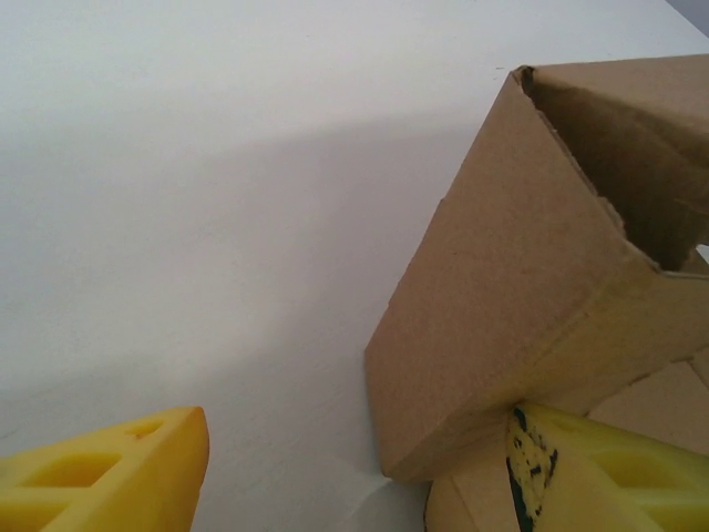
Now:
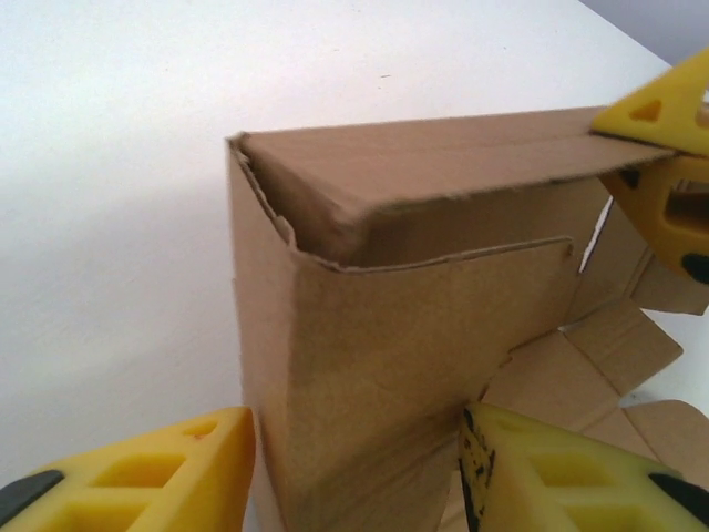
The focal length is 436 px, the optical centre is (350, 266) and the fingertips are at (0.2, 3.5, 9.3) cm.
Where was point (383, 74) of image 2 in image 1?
[497, 66]
